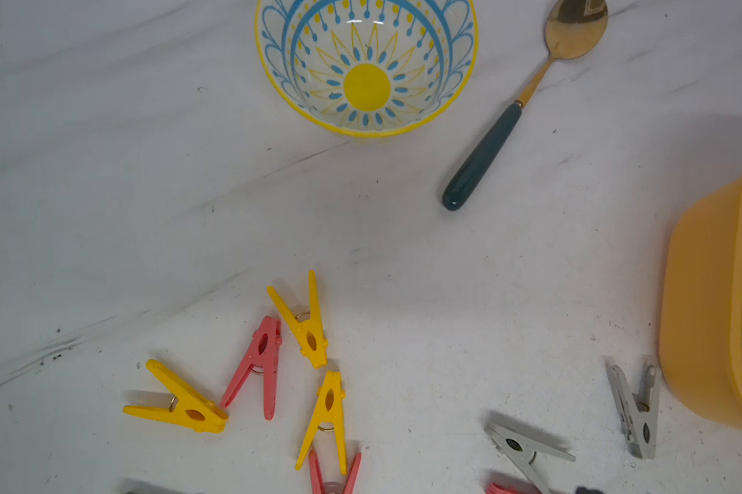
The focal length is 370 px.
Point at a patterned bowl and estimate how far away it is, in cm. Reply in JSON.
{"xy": [365, 41], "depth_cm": 24.1}
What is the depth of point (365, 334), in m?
0.231
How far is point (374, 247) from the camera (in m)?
0.237
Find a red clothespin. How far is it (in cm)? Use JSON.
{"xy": [264, 351], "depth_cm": 21.3}
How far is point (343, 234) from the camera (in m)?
0.237
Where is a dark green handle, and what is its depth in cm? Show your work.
Pixel: (467, 177)
Edges: (447, 207), (518, 103)
Apparent span = sqrt((518 - 447)^2 + (207 - 103)^2) = 126 px
Actual span: about 8.6 cm
Distance = focal length * actual span / apparent span = 370 * 8.6 / 126 = 25.3 cm
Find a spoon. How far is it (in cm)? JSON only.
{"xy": [576, 24], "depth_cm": 25.4}
